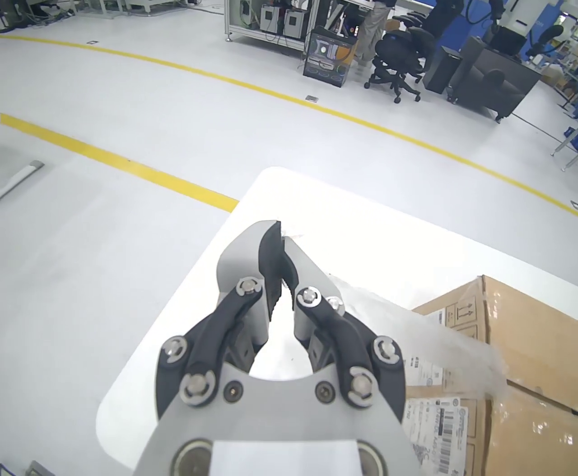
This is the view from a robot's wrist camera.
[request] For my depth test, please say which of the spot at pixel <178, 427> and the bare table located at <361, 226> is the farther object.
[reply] The bare table located at <361, 226>.
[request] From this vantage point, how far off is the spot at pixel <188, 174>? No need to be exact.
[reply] Roughly 51 inches.
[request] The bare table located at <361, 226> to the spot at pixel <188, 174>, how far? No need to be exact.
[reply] Roughly 46 inches.
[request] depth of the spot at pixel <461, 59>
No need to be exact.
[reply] Roughly 94 inches.
